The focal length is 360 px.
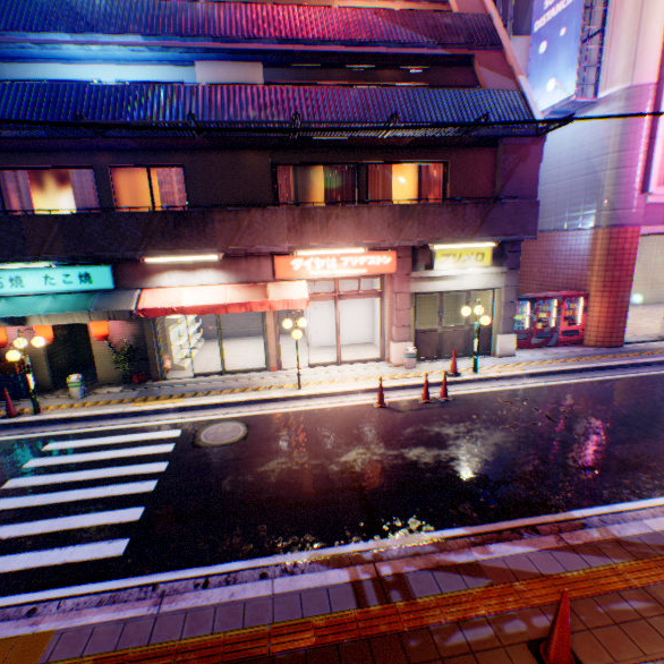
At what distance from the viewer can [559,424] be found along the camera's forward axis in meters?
9.02

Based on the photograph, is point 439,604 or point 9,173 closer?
point 439,604

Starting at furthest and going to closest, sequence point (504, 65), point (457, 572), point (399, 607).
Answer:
point (504, 65) → point (457, 572) → point (399, 607)

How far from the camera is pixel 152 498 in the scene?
6.67m

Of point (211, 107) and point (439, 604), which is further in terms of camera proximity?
point (211, 107)

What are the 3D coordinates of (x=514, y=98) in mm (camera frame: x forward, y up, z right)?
(11749, 7397, 5766)

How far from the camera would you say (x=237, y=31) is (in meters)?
11.3

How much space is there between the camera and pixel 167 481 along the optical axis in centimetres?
717

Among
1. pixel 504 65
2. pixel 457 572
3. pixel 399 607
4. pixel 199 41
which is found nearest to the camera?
pixel 399 607

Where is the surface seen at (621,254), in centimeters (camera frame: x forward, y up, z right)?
(1365, 283, 1056)

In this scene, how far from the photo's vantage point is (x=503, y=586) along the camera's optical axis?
456cm

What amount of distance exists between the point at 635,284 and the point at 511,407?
19352 mm

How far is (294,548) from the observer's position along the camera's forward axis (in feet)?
17.9

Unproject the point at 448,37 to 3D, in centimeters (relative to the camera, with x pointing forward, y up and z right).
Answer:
(1245, 989, 388)

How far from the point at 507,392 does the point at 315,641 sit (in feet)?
29.6

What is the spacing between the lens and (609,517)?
595 centimetres

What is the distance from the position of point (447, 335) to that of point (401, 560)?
9503mm

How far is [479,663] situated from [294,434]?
227 inches

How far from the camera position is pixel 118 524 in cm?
603

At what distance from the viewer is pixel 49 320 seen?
10.2 m

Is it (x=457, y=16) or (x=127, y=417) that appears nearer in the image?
(x=127, y=417)

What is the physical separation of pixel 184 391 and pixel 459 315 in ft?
38.4

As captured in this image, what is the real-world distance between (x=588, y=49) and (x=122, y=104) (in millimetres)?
16164
